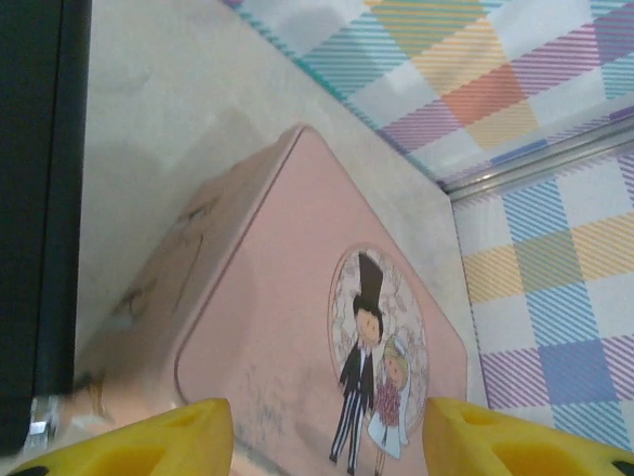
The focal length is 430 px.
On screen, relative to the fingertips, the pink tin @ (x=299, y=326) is higher.
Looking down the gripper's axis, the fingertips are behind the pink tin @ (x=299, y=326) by 93 mm.
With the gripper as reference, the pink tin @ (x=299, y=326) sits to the left.
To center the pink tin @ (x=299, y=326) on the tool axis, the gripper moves 12 mm left and 39 mm down.
